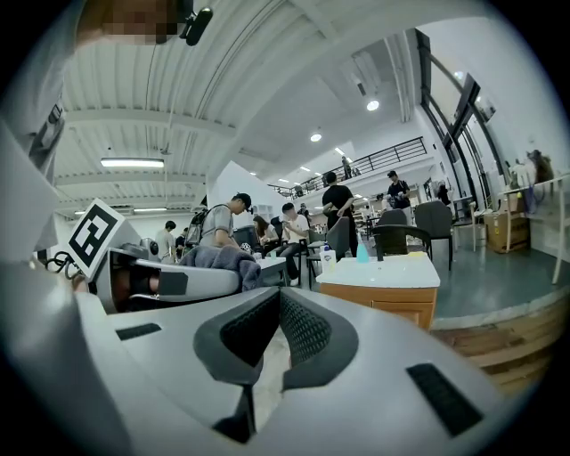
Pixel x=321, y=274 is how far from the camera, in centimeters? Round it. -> About 77 cm
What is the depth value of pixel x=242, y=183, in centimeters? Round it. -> About 422 cm
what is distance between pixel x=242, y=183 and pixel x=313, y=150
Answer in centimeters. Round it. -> About 377 cm
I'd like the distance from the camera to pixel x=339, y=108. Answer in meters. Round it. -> About 3.53 m
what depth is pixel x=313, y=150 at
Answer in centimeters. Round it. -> About 569 cm
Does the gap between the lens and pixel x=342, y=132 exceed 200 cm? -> Yes
